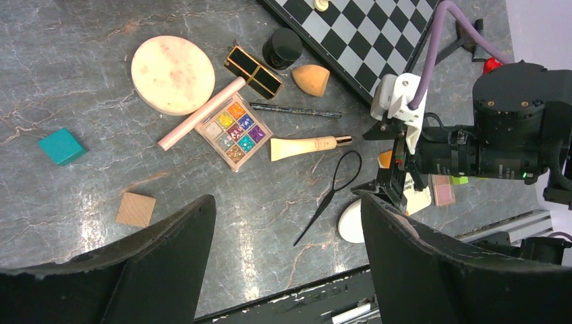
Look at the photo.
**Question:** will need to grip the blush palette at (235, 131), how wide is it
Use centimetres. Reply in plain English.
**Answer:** The span of the blush palette at (235, 131) from edge to edge is 6.9 centimetres.

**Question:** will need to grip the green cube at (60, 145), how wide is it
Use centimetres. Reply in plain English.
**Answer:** The span of the green cube at (60, 145) from edge to edge is 2.6 centimetres.

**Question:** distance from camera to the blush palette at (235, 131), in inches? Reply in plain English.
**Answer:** Measured from the camera, the blush palette at (235, 131) is 14.1 inches away.

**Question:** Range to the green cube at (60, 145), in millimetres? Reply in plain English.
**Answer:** The camera is separated from the green cube at (60, 145) by 263 millimetres.

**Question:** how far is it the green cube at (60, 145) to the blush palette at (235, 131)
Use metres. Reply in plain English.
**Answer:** From the green cube at (60, 145) to the blush palette at (235, 131) it is 0.173 metres.

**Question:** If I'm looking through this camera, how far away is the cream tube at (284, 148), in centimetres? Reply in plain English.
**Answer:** The range from the camera to the cream tube at (284, 148) is 38.1 centimetres.

